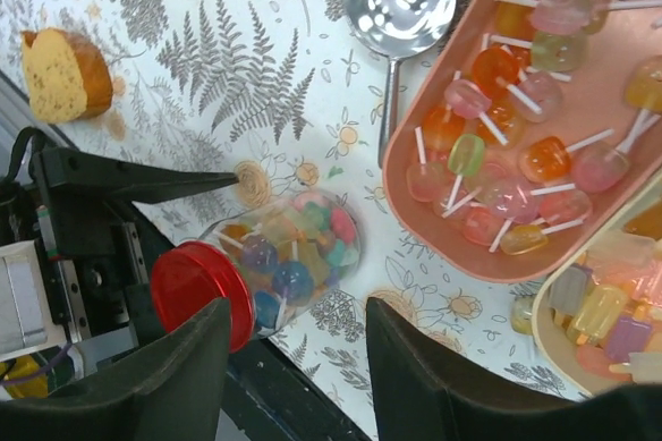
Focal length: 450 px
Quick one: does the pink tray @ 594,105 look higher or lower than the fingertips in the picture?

Higher

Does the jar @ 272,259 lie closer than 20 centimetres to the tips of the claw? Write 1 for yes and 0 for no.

1

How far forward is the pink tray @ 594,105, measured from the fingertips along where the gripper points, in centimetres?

10.5 centimetres

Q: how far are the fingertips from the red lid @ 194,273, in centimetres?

9.6 centimetres

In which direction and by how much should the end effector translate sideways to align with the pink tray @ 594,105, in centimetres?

Right by 13.9 centimetres

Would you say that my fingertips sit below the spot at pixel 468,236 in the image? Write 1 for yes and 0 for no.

1

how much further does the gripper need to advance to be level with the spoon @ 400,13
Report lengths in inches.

6.4 inches

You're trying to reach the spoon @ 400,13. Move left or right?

Right

